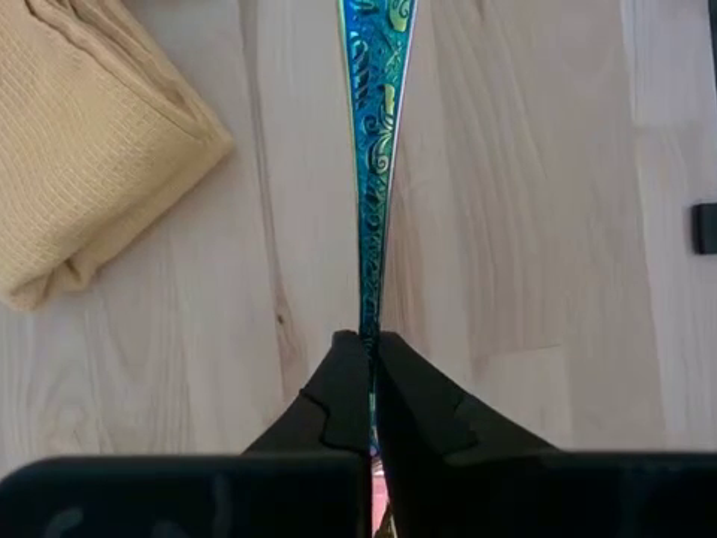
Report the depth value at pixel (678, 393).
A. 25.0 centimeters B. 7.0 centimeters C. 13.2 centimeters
A
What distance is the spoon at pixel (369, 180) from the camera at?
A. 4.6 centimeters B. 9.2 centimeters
B
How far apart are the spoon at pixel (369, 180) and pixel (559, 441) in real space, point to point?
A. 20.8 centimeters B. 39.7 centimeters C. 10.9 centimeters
A
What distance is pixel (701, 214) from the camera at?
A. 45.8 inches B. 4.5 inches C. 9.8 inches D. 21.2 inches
C
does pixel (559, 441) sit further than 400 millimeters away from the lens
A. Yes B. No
B
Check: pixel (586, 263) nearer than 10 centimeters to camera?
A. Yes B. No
B
